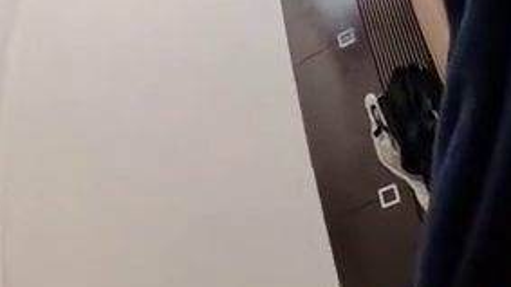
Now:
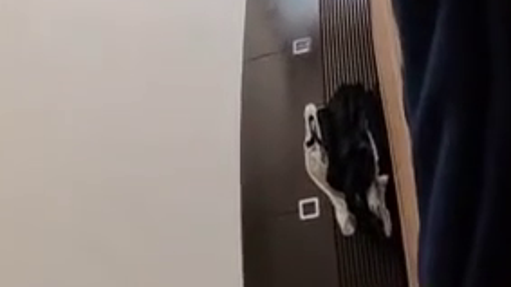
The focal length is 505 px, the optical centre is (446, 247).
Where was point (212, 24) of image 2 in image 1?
[253, 36]
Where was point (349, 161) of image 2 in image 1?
[420, 143]
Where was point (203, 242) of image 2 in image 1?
[291, 250]
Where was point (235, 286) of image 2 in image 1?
[331, 285]
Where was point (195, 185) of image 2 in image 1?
[273, 195]
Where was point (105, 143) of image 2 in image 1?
[177, 174]
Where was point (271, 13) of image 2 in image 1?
[310, 12]
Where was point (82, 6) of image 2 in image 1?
[122, 49]
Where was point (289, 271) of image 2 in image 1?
[381, 261]
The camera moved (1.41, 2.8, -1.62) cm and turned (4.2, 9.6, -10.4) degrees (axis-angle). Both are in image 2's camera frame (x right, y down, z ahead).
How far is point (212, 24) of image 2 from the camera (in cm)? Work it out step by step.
Match in image 1: (253, 36)
Lens distortion: too large to triangulate
Depth ~ 223.6 cm
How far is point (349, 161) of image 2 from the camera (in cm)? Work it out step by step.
Match in image 1: (420, 143)
Lens distortion: small
Without the rotation = (420, 143) rotated by (-4.2, -9.6, 10.4) degrees = (351, 169)
Disparity in y = 169 - 161 = 8 px, too small to triangulate
Depth ~ 150.7 cm
